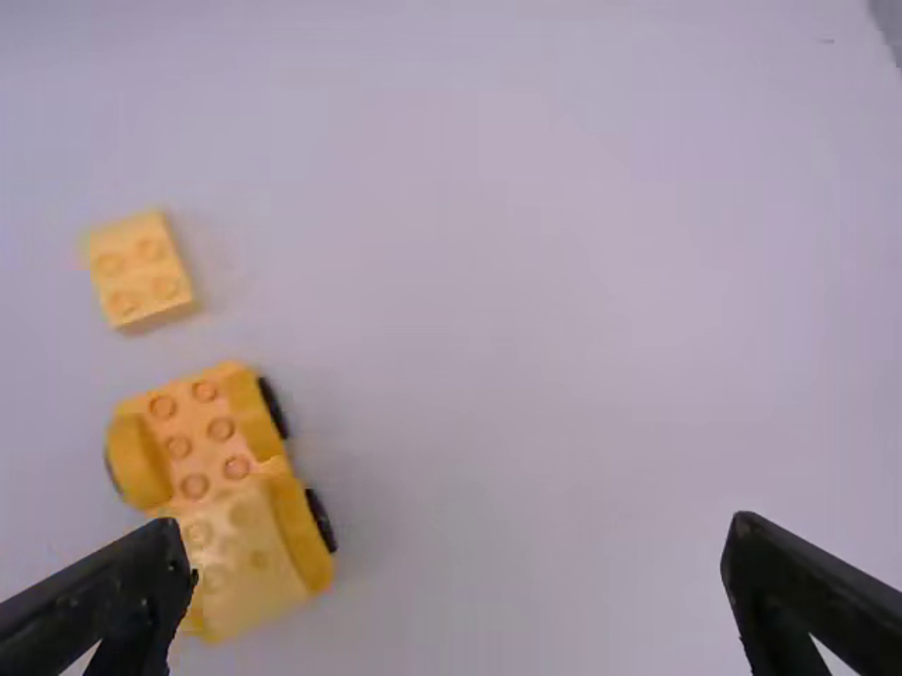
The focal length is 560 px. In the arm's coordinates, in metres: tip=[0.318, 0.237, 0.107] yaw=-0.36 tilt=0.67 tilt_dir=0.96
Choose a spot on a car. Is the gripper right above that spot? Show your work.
Car: pixel (226, 493)
Where the gripper would land: (391, 491)
Error right in the image ≈ -0.061 m
Error up in the image ≈ 0.003 m
Image right, in the arm's axes = (cos(yaw), sin(yaw)) = (cos(-0.36), sin(-0.36)) = (0.936, -0.352)
Image up, in the arm's axes = (-sin(yaw), cos(yaw)) = (0.352, 0.936)
Move = error right × image right + error up × image up = -0.061 × (0.936, -0.352) + 0.003 × (0.352, 0.936) = (-0.056, 0.024) m
New position = tip + move = (0.318, 0.237) + (-0.056, 0.024) = (0.262, 0.261) m
Length of the move = √((-0.056)² + 0.024²) = 0.061 m
Lined up (within 0.02 m)? 0.061 ≥ 0.02, so no
